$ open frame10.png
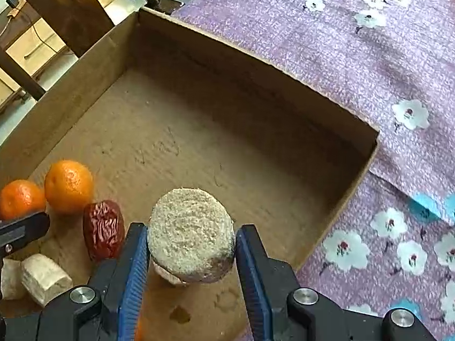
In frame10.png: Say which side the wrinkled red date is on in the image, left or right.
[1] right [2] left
2
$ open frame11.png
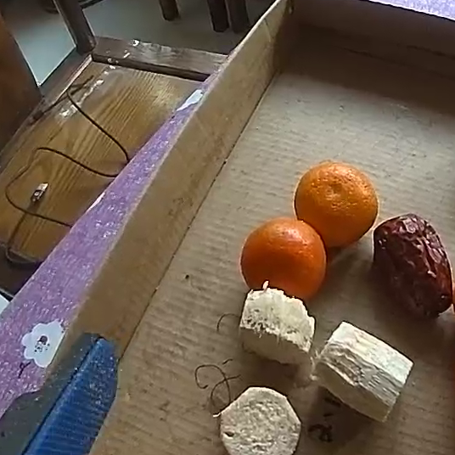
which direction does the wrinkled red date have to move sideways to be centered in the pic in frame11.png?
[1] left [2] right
1
